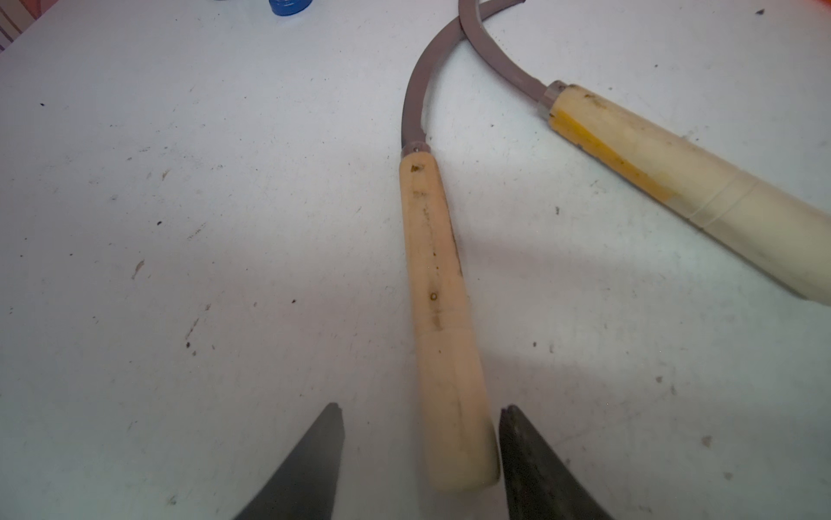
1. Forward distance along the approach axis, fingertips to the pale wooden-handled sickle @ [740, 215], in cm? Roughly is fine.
4 cm.
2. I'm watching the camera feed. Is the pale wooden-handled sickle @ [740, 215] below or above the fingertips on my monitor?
Above.
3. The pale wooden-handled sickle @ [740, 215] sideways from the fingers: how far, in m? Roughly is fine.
Right 0.12 m.
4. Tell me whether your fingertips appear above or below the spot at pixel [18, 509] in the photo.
Above.
